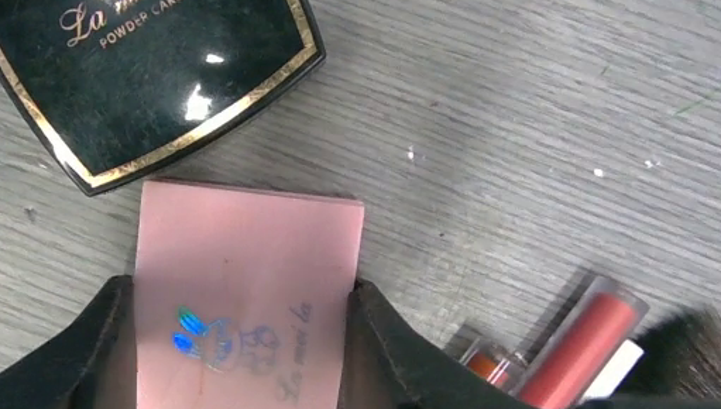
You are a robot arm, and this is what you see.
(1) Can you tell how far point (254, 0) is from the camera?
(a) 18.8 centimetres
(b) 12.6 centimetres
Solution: b
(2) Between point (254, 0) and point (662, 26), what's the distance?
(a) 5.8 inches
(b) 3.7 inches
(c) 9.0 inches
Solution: b
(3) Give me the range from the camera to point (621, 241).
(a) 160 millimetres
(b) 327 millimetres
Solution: a
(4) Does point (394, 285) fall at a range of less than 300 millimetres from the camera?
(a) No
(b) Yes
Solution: b
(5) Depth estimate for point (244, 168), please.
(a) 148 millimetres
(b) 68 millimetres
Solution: a
